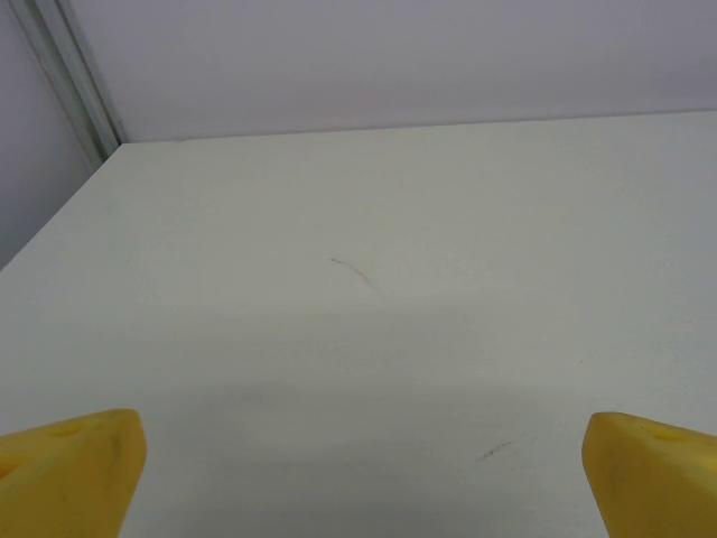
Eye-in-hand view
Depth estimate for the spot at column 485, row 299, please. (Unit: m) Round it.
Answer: around 0.24 metres
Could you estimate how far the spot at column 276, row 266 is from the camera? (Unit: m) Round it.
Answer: around 0.28 metres
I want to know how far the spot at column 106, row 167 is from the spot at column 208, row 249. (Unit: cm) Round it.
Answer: around 19 centimetres
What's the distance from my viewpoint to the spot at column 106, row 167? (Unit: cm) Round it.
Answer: around 40 centimetres
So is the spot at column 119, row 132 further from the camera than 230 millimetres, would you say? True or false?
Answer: true
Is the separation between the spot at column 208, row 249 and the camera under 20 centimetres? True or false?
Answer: false
